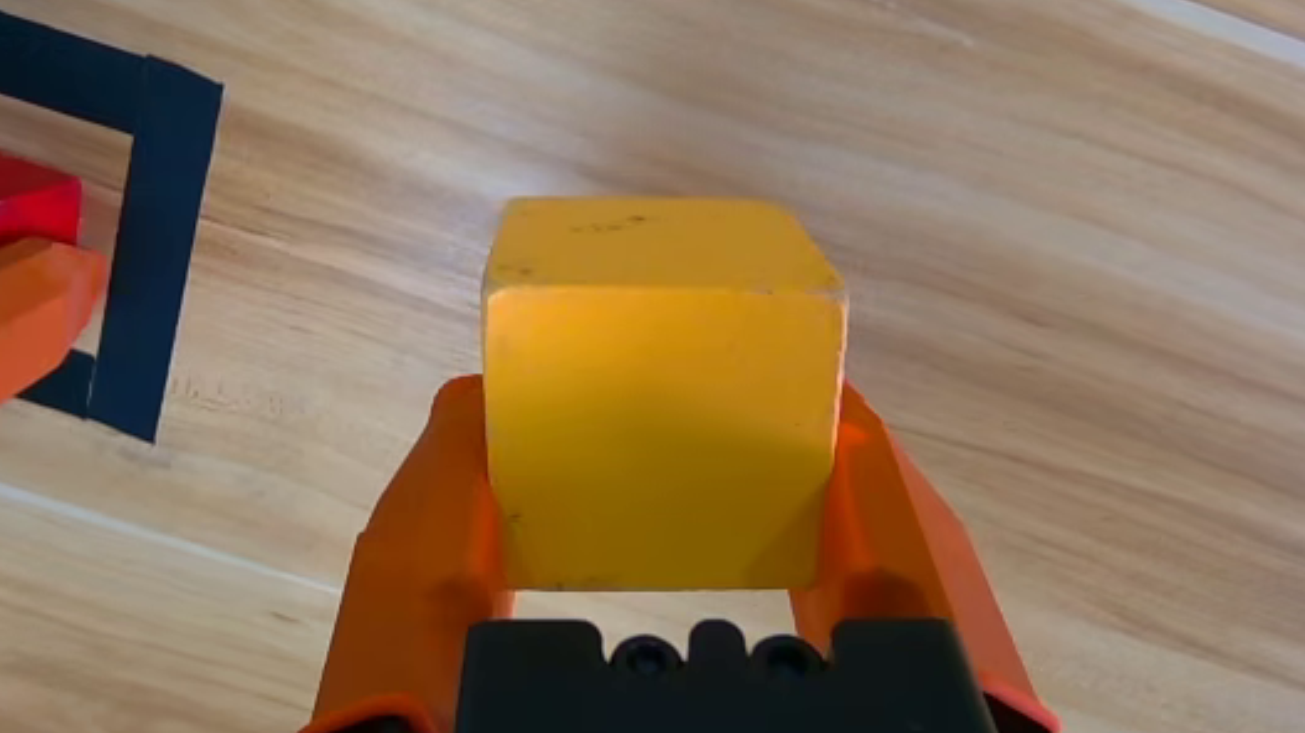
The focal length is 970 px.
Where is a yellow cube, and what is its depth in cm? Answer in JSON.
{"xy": [664, 333], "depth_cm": 11.3}
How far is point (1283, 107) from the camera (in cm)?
22.6
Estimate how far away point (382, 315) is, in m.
0.255
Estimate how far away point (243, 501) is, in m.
0.275
